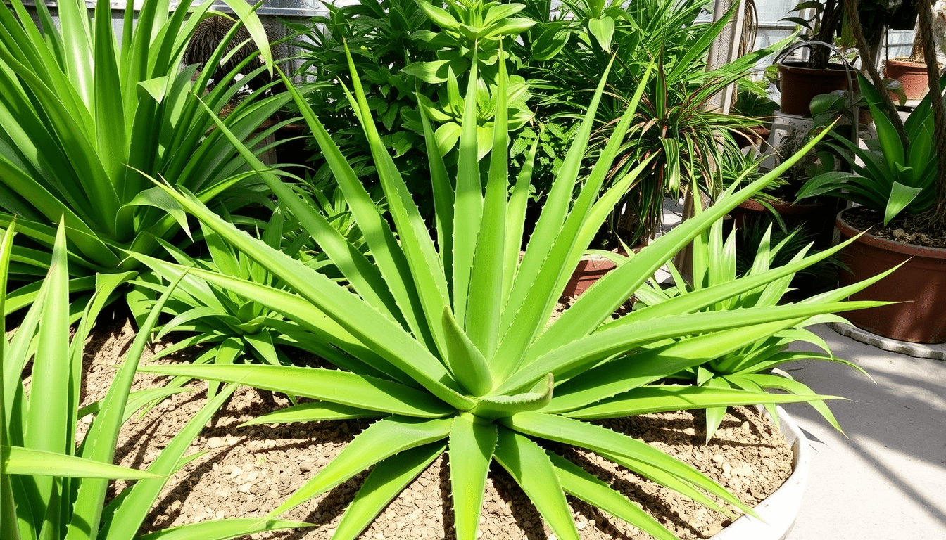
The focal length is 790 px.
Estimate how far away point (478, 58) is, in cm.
146.9
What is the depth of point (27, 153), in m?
1.347
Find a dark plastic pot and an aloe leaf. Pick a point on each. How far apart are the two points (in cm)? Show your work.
Dark plastic pot: pixel (792, 218), depth ≈ 197.9 cm
Aloe leaf: pixel (659, 332), depth ≈ 98.5 cm
Offset across the image ≈ 60.7 cm
Depth offset = 197.9 − 98.5 = 99.4 cm
Total distance = √(offset across the image² + depth offset²) = √(60.7² + 99.4²) = 116.5 cm
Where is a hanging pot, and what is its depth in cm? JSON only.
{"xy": [809, 80], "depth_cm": 217.6}
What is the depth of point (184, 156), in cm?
142.8
